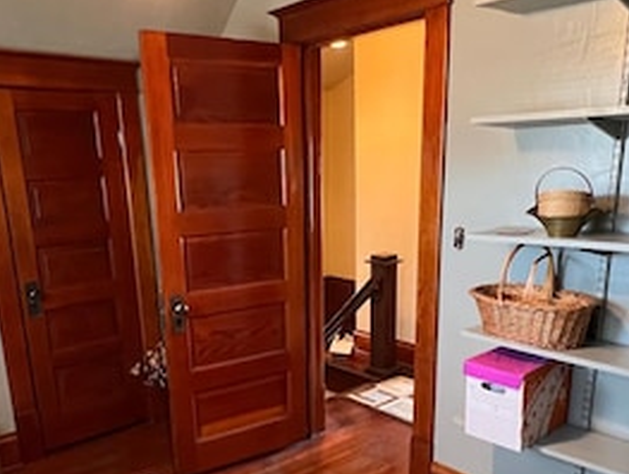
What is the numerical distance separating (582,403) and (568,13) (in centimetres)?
129

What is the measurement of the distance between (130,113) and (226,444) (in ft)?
6.17

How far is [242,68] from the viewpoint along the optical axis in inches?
111

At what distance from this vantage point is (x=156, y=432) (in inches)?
130

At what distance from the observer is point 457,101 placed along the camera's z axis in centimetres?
230

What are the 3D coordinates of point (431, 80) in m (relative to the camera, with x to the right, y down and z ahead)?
(0.45, -0.57, 2.36)

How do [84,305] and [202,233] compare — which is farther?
[84,305]

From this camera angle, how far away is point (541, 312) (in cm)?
178

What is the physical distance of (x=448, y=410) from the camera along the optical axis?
2.39 m

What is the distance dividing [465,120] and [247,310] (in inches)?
52.9

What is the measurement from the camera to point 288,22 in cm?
296

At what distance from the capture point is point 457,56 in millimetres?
2290

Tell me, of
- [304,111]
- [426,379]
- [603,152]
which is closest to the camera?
[603,152]

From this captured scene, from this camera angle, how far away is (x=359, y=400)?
369cm

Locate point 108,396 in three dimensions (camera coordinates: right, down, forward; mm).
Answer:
(-1224, 965, 3296)

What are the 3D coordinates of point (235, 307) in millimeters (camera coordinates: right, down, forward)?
(-394, 374, 2831)

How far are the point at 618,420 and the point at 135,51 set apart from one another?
9.39 ft

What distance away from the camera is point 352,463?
286cm

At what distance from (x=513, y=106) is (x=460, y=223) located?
450 millimetres

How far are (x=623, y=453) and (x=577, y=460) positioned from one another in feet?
0.53

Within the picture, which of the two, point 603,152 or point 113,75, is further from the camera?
point 113,75

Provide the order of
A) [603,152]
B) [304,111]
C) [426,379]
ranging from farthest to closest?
[304,111]
[426,379]
[603,152]

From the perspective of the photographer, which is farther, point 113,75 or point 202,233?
point 113,75
